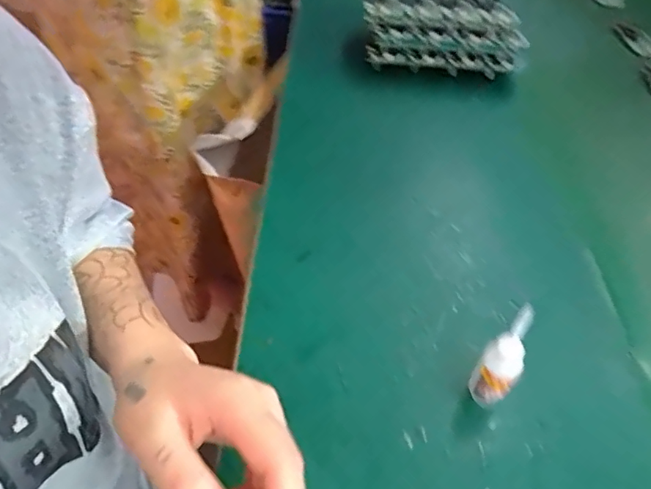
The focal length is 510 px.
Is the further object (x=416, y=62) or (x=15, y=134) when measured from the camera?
(x=416, y=62)

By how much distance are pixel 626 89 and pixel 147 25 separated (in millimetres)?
656

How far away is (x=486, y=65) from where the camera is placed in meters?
0.613

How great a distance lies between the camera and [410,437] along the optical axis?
337 millimetres

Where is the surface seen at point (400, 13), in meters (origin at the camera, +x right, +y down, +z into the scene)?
(0.092, -0.282, 0.619)

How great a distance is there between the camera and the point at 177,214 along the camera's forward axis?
844 mm

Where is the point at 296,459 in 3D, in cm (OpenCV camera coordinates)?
(-1.3, 9.5, 22.5)

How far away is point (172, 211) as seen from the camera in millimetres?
837

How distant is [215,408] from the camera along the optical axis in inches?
9.47

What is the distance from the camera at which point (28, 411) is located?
247 millimetres

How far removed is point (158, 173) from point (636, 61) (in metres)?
0.734

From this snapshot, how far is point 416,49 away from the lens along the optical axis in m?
0.620

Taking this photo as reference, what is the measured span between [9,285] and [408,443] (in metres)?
0.248

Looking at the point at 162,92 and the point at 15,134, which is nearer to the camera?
the point at 15,134

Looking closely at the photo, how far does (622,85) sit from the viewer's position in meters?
0.729

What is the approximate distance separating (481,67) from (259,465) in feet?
1.797

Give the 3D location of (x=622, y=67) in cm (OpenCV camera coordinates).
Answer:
(44.0, -26.1, 73.4)

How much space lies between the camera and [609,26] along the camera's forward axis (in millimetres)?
799

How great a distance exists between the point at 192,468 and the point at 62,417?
90 millimetres

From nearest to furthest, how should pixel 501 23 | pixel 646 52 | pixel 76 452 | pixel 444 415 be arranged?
pixel 76 452, pixel 444 415, pixel 501 23, pixel 646 52

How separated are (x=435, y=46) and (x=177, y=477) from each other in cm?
55.9

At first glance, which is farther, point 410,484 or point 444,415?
point 444,415

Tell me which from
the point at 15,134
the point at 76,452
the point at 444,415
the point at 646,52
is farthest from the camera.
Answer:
the point at 646,52
